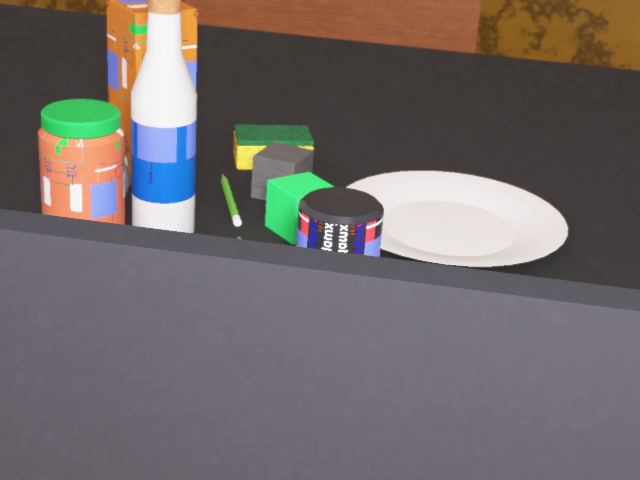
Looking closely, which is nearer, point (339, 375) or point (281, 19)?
point (339, 375)

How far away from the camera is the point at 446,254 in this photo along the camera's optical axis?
103.5cm

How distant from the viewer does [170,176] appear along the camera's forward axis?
1000 mm

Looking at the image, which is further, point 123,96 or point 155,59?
point 123,96

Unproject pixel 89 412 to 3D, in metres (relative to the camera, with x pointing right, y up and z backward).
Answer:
(-0.107, -0.080, -0.505)

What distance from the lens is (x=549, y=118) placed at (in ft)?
4.757

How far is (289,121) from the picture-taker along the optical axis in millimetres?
1369

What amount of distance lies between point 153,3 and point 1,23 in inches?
33.30

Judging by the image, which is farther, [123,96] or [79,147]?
[123,96]

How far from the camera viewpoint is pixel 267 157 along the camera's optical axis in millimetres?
1116

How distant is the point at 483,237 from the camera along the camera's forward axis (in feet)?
3.531

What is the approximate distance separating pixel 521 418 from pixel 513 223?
65.6cm

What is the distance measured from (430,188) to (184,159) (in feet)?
0.973

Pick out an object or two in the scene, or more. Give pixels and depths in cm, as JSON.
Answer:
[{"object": "pencil", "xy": [231, 202], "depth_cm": 110.5}, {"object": "bottle", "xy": [163, 127], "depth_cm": 97.8}]

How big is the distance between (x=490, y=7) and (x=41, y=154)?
2.522 m

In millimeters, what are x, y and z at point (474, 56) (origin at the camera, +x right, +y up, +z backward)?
(244, 290, -1712)

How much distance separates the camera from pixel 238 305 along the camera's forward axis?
469 mm

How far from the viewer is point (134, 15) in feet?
3.472
